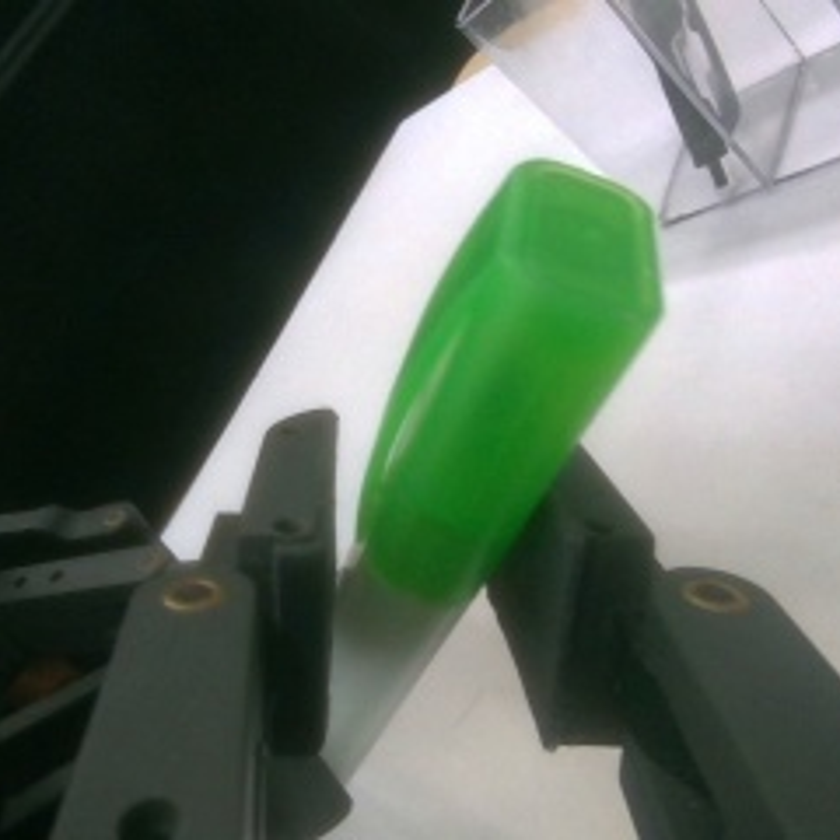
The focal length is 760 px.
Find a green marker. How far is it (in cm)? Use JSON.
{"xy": [540, 320], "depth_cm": 6.6}
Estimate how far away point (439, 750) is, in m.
0.217
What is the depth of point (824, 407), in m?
0.179
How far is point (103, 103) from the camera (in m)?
1.255
